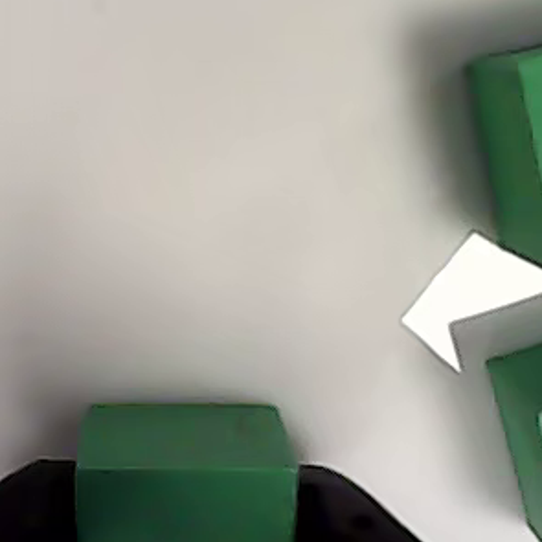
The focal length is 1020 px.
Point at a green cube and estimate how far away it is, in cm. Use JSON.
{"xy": [184, 484], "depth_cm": 9.6}
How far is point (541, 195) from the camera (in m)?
0.09
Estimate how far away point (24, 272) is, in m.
0.11
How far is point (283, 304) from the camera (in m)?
0.11
